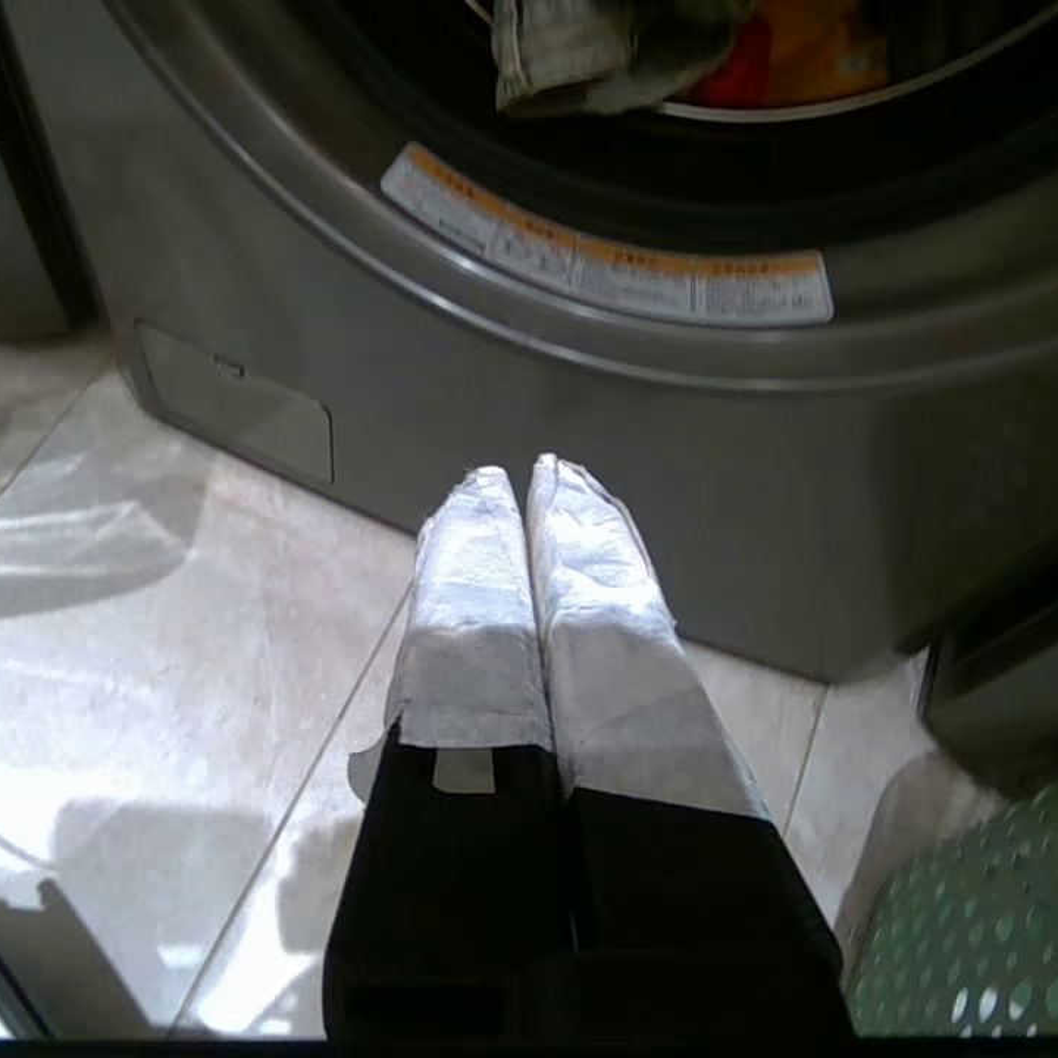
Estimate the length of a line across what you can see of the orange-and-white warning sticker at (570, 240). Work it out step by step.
Physical size ≈ 23.9 cm
Edge pixels: (382, 190), (832, 311)
Apparent size = sqrt((832 - 382)^2 + (311 - 190)^2) = 466 px
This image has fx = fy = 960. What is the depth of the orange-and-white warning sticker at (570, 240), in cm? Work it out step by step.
Distance from the camera = focal length * physical size / apparent size = 960 * 23.9 / 466 = 49.2 cm
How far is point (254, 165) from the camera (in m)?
0.50
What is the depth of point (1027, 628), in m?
0.63
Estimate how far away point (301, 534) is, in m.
0.77
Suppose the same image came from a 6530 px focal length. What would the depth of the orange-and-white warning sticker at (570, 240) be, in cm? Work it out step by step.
Distance from the camera = focal length * physical size / apparent size = 6530 * 23.9 / 466 = 334.9 cm
